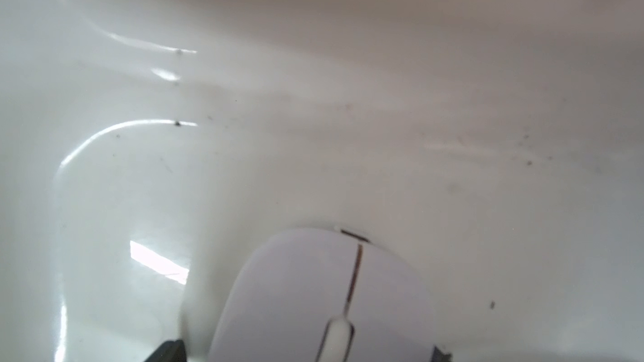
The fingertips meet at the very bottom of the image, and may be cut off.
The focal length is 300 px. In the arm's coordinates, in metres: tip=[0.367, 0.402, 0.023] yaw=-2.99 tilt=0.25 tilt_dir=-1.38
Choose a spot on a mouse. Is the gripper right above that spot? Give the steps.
Mouse: pixel (297, 282)
Going straight down, the gripper lands at: (301, 356)
Error right in the image ≈ -0.001 m
Error up in the image ≈ 0.027 m
Image right, in the arm's axes = (cos(yaw), sin(yaw)) = (cos(-2.99), sin(-2.99)) = (-0.989, -0.151)
Image up, in the arm's axes = (-sin(yaw), cos(yaw)) = (0.151, -0.989)
Move = error right × image right + error up × image up = -0.001 × (-0.989, -0.151) + 0.027 × (0.151, -0.989) = (0.005, -0.027) m
New position = tip + move = (0.367, 0.402) + (0.005, -0.027) = (0.372, 0.375) m
Distance to move = √(0.005² + (-0.027)²) = 0.027 m
Lined up (within 0.02 m)? 0.027 ≥ 0.02, so no
